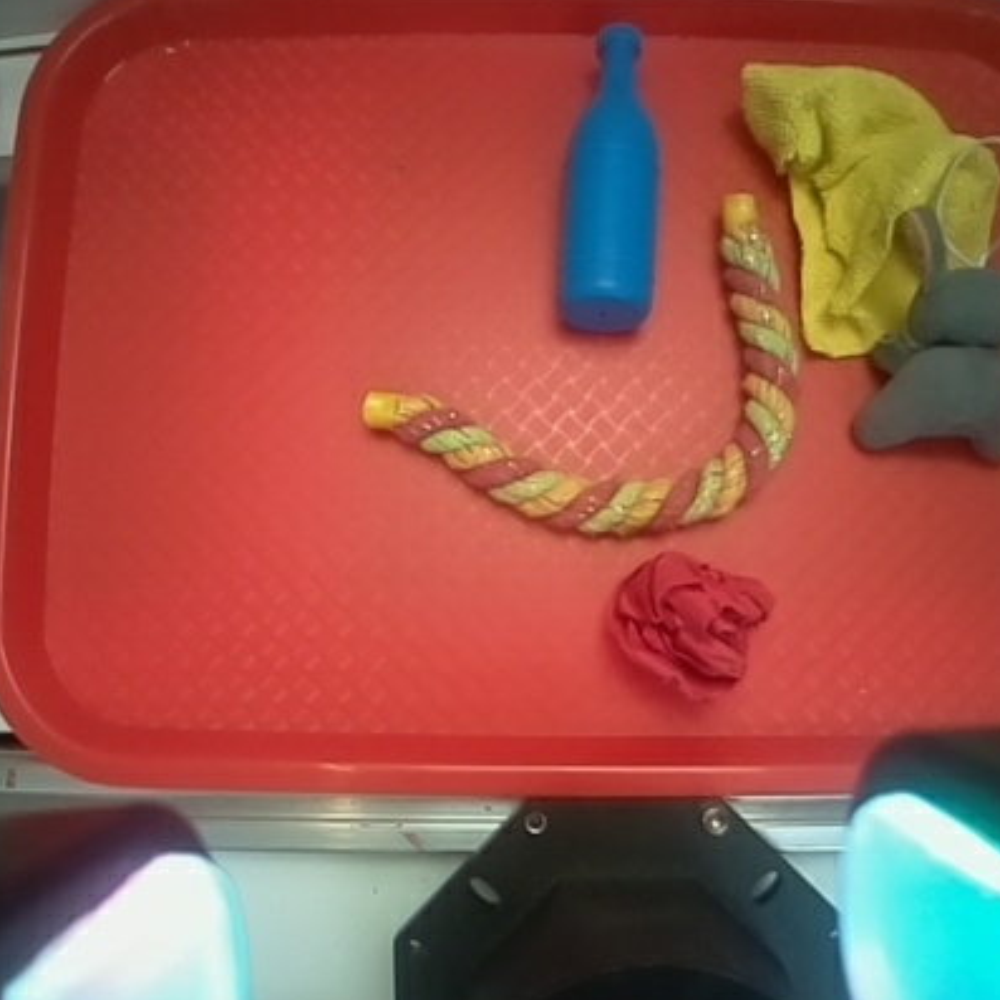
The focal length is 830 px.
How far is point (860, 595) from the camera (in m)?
0.320
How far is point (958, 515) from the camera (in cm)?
32.3
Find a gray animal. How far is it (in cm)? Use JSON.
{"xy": [953, 386], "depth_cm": 29.7}
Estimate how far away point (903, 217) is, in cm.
29.3
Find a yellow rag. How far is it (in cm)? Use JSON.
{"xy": [862, 149], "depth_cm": 31.1}
